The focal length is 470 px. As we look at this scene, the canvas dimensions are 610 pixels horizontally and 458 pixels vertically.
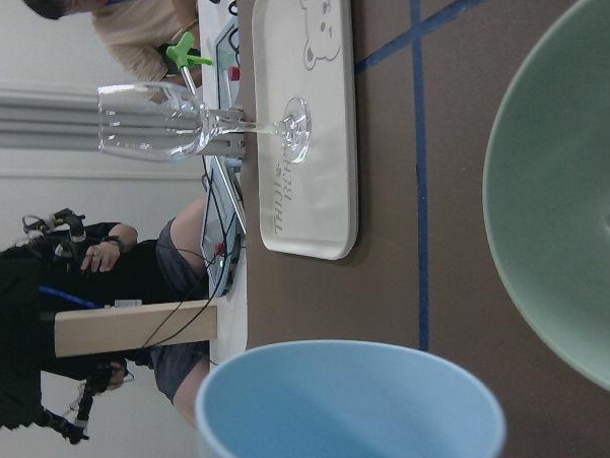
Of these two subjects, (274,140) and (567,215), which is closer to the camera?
(567,215)

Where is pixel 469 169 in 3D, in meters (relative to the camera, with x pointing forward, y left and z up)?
(0.286, -0.099, 0.036)

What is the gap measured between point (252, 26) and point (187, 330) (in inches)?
33.70

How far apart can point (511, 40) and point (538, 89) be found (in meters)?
0.091

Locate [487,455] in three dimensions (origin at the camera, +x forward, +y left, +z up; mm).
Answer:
(131, -51, -63)

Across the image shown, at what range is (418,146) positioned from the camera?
0.328 meters

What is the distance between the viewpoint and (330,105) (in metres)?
0.439

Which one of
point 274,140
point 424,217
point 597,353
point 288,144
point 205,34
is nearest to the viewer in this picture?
point 597,353

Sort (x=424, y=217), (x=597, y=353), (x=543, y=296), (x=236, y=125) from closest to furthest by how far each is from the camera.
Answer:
(x=597, y=353), (x=543, y=296), (x=424, y=217), (x=236, y=125)

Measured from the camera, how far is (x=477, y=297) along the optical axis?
0.283m

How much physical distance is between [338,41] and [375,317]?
0.242 m

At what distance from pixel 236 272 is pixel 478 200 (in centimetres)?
86.4

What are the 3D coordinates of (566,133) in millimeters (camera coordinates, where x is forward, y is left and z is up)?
(192, -106, 39)

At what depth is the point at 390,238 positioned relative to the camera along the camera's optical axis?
0.362m

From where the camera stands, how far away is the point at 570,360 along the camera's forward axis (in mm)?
166

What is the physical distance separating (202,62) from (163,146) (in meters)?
0.873

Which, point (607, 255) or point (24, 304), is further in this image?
point (24, 304)

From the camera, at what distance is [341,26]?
392 mm

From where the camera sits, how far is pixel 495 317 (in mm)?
271

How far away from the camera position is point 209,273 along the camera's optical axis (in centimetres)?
121.6

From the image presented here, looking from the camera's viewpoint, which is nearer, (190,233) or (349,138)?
(349,138)

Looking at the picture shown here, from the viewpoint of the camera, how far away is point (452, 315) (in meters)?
0.303

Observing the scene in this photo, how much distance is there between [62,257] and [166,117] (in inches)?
41.67
